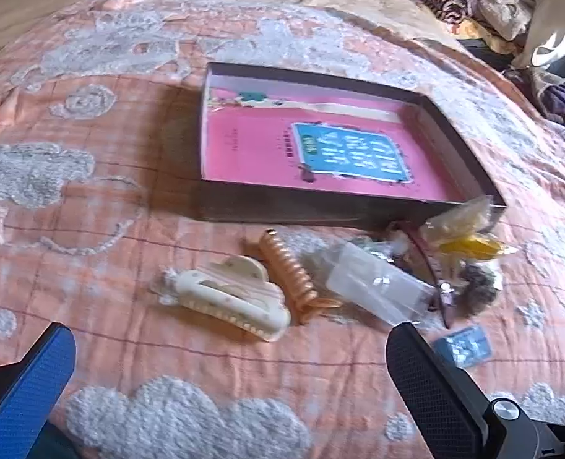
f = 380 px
Input: Is the camera closer to the point at [460, 388] than to the point at [488, 68]?
A: No B: Yes
Output: B: Yes
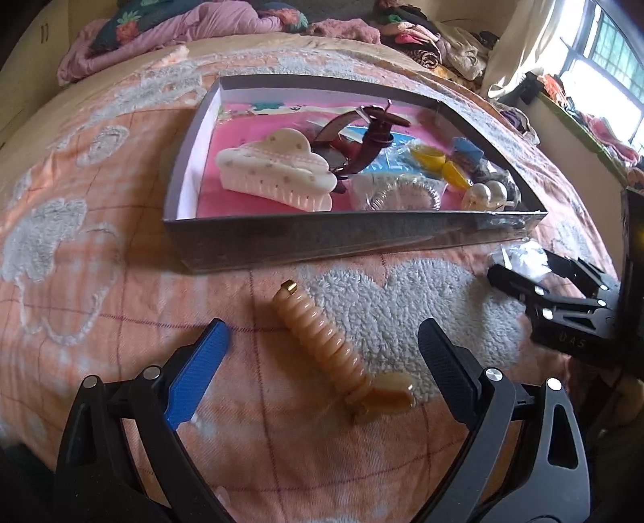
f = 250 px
Input: Is the camera closer to the point at [236, 200] than to the point at [237, 444]?
A: Yes B: No
Output: B: No
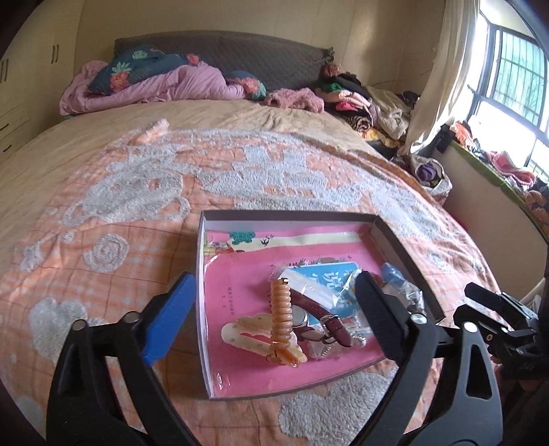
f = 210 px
Input: Is the camera closer to the point at [163, 236] than to the point at [282, 177]?
A: Yes B: No
Output: A: Yes
